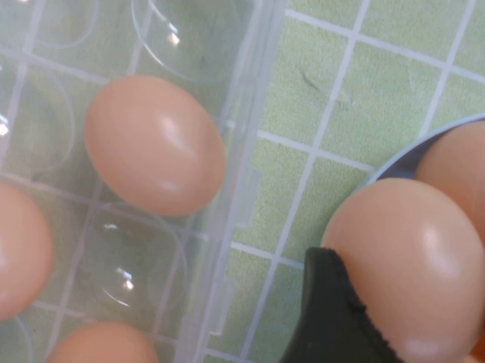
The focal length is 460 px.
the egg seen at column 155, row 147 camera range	14 cm
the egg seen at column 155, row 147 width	5 cm
